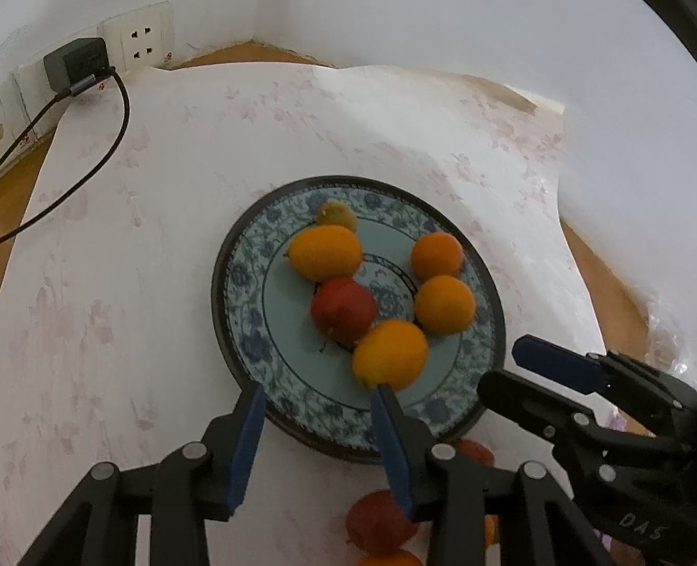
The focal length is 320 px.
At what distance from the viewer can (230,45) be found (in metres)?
0.334

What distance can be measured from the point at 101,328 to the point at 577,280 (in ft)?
1.375

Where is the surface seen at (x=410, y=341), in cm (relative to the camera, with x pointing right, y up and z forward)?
(2.9, -2.7, 14.4)

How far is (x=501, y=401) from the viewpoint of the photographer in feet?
0.382

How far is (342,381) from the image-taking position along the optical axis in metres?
0.153

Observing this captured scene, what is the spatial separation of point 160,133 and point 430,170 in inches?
9.40

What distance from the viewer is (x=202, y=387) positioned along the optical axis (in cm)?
13.5

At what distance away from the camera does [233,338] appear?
0.450ft

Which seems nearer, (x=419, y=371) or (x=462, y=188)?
(x=419, y=371)

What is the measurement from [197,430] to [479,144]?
376 millimetres

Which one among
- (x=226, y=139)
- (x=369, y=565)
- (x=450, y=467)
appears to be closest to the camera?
(x=450, y=467)

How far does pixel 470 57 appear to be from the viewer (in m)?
0.267

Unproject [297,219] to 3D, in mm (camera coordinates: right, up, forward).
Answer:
(-31, 39, 191)

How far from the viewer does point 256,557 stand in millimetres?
101

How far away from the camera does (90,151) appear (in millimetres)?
170

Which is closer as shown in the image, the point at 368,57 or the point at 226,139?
the point at 226,139

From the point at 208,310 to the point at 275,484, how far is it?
9.5 cm

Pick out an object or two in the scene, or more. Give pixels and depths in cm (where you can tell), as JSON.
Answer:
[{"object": "red apple", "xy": [342, 309], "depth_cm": 14.6}, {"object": "small yellow-green fruit", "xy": [336, 214], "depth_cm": 18.1}, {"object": "white floral cloth", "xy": [148, 267], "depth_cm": 15.5}, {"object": "black charger", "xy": [75, 63]}, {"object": "blue patterned plate", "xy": [480, 355], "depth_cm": 18.1}]
